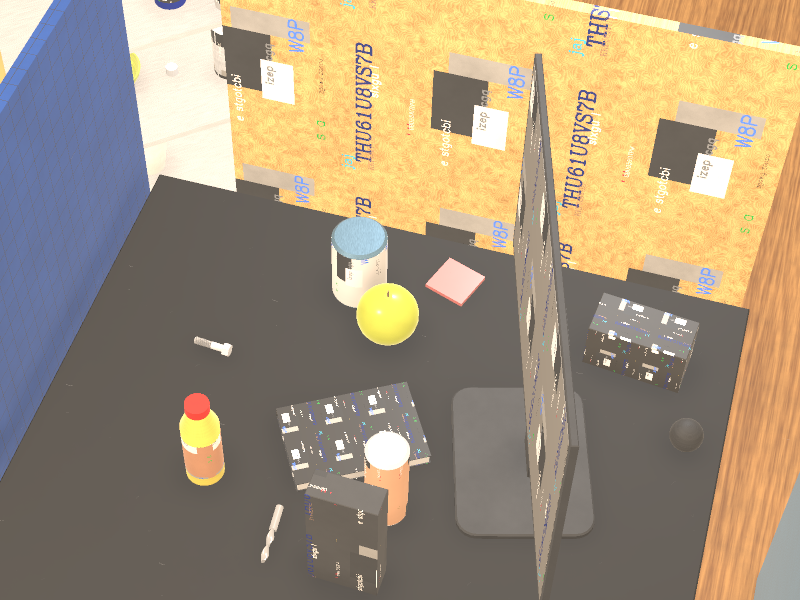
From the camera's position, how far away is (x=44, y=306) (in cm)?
205.9

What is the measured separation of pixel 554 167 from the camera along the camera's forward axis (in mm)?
2501

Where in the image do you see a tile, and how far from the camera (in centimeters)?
(455, 282), 218.5 centimeters

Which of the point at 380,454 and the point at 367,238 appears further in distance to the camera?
the point at 367,238

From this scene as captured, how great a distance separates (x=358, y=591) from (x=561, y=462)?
432 millimetres

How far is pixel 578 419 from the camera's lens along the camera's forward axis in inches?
80.43

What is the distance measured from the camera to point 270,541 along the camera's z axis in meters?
1.925

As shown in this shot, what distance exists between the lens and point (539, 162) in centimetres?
177.4

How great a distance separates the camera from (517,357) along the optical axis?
2115 mm

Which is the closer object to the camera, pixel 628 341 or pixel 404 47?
pixel 628 341

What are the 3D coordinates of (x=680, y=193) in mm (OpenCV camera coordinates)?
(431, -164, 2467)

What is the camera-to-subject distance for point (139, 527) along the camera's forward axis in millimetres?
1943

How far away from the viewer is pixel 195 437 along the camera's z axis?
1.902 meters

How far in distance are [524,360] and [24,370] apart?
0.638 m

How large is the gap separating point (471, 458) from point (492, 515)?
0.085 meters

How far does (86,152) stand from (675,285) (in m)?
1.034

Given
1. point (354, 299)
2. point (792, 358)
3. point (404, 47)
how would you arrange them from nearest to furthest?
point (354, 299) → point (404, 47) → point (792, 358)

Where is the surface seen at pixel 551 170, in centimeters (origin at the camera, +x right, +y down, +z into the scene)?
(16.2, -13.9, 171.8)
